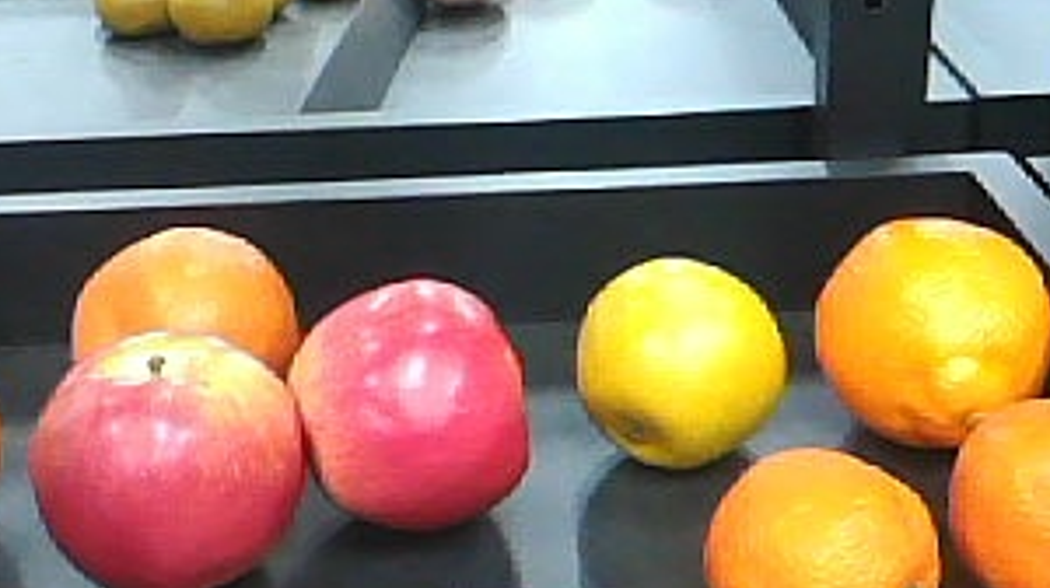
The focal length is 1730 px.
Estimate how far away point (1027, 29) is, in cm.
122.9
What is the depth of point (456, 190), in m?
0.814
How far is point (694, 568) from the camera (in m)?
0.638
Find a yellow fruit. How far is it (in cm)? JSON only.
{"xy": [684, 358], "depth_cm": 66.7}
